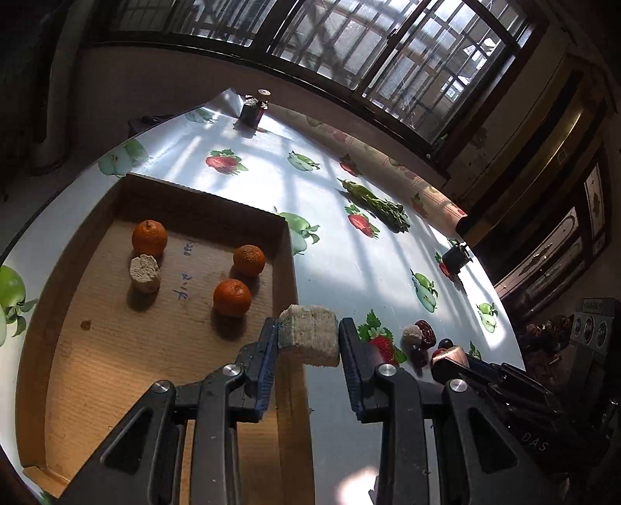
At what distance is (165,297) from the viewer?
17.6 cm

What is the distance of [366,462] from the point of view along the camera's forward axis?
158mm

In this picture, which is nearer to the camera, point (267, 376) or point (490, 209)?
point (267, 376)

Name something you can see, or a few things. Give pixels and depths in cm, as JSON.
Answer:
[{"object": "cardboard box", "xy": [289, 272], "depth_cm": 22.6}]

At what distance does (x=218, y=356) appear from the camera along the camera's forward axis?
0.556ft

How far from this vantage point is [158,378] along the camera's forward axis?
13.3cm

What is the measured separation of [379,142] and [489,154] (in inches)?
31.34

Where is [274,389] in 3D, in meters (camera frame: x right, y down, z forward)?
(-0.028, 0.105, 0.176)

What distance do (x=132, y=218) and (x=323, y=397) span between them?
0.27m

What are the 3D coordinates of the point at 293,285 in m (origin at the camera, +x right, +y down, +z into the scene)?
(-0.015, 0.021, 0.213)

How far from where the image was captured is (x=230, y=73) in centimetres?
87.8

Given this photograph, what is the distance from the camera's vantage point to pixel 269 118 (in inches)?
22.26

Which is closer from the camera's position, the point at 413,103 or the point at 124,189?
the point at 124,189

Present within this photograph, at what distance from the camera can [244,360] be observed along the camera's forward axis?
0.282 ft

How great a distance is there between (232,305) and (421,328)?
24.8 centimetres

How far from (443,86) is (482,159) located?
1.752ft

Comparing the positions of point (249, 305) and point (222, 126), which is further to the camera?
point (222, 126)

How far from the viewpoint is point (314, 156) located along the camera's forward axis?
553mm
